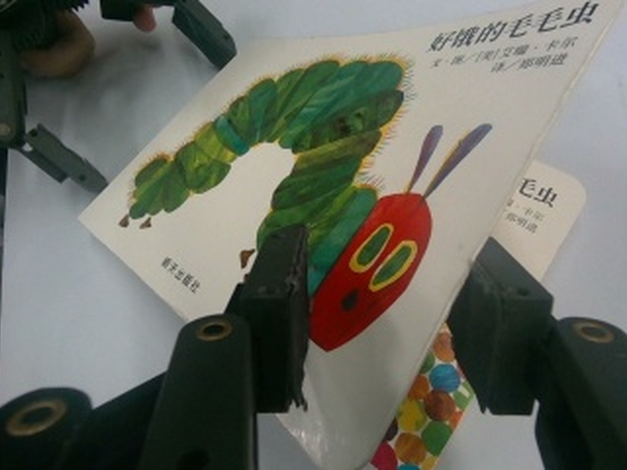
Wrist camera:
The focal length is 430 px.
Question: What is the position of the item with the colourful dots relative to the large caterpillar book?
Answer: The item with the colourful dots is partly underneath the large caterpillar book.

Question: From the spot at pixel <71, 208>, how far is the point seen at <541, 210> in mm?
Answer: That's roughly 221 mm.

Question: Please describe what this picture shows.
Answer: The picture shows a white picture book with a green, red-headed caterpillar on its cover and Chinese text, positioned near the dark jaws of a gripper above a pale surface, with another printed item beneath it and a second dark device at the upper left.

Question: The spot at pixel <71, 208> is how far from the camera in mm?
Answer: I'd estimate 223 mm.

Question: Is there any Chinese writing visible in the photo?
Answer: Yes, Chinese writing is visible.

